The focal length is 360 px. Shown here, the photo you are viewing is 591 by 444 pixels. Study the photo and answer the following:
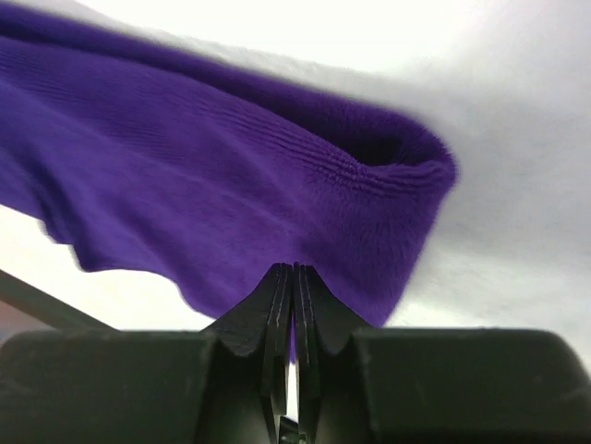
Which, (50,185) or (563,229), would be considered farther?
(50,185)

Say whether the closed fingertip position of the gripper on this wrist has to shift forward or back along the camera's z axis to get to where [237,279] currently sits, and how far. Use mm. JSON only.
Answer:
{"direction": "forward", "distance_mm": 65}

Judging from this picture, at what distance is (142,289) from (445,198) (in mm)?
249

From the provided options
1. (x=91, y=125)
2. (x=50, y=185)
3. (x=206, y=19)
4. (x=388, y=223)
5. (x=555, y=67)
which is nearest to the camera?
(x=555, y=67)

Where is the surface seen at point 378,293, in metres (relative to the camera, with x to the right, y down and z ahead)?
(0.038, 0.033, 0.166)

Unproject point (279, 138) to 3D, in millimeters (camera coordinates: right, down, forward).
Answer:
(-5, -30, 134)

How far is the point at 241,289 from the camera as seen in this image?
220 millimetres

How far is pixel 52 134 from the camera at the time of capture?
187mm

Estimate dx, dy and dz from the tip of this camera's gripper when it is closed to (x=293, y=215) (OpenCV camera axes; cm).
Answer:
(0.3, -2.1, 0.8)

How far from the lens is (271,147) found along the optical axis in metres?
0.137

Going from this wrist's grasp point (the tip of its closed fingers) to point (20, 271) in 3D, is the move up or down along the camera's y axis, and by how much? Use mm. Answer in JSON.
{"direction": "down", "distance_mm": 35}

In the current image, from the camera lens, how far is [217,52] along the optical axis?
12.3cm

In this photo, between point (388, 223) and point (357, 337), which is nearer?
point (357, 337)

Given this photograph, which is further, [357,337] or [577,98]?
[577,98]

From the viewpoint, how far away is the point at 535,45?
90 mm

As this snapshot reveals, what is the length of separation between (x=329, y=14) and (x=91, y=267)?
0.805 ft

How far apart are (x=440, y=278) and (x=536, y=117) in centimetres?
8.0

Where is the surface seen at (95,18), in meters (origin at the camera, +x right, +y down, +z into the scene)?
(-0.072, -0.074, 0.131)

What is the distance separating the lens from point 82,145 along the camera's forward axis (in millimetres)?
184

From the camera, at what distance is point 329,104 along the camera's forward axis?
0.396 ft

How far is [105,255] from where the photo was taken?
0.254 meters

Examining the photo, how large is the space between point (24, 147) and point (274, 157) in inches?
6.24

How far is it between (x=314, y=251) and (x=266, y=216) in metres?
0.027

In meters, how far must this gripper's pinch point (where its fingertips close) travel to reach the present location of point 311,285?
0.037

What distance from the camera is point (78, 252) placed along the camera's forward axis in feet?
0.830

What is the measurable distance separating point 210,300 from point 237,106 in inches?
5.69

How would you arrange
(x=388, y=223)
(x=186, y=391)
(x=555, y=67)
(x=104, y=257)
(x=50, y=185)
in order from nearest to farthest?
(x=186, y=391) → (x=555, y=67) → (x=388, y=223) → (x=50, y=185) → (x=104, y=257)
